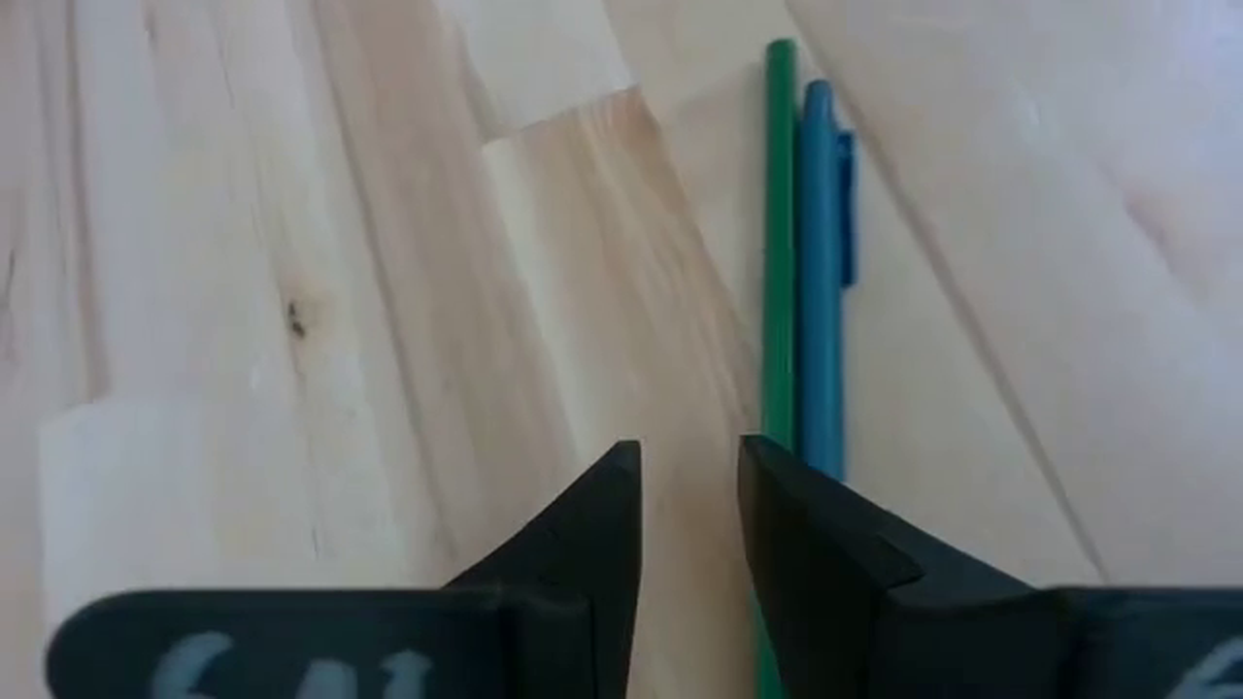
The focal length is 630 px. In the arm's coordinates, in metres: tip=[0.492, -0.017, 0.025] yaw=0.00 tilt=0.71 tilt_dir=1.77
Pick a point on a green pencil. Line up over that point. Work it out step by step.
Green pencil: at (779, 418)
Where the gripper would land: (696, 485)
Gap right in the picture ≈ 0.019 m
Gap up in the picture ≈ 0.012 m
Picture right, in the arm's axes = (cos(yaw), sin(yaw)) = (cos(0.00), sin(0.00)) = (1.000, 0.000)
Picture up, in the arm's axes = (-sin(yaw), cos(yaw)) = (0.000, 1.000)
Move = gap right × picture right + gap up × picture up = 0.019 × (1.000, 0.000) + 0.012 × (0.000, 1.000) = (0.019, 0.012) m
Target = tip + move = (0.492, -0.017) + (0.019, 0.012) = (0.511, -0.005) m
Length of the move = √(0.019² + 0.012²) = 0.022 m
Lined up before the move (within 0.02 m)? 0.022 ≥ 0.02, so no
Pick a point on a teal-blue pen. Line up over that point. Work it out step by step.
Teal-blue pen: at (826, 146)
Where the gripper would land: (696, 485)
Gap right in the picture ≈ 0.034 m
Gap up in the picture ≈ 0.074 m
Picture right, in the arm's axes = (cos(yaw), sin(yaw)) = (cos(0.00), sin(0.00)) = (1.000, 0.000)
Picture up, in the arm's axes = (-sin(yaw), cos(yaw)) = (0.000, 1.000)
Move = gap right × picture right + gap up × picture up = 0.034 × (1.000, 0.000) + 0.074 × (0.000, 1.000) = (0.034, 0.074) m
Target = tip + move = (0.492, -0.017) + (0.034, 0.074) = (0.526, 0.057) m
Length of the move = √(0.034² + 0.074²) = 0.081 m
Lined up before the move (within 0.02 m)? 0.081 ≥ 0.02, so no
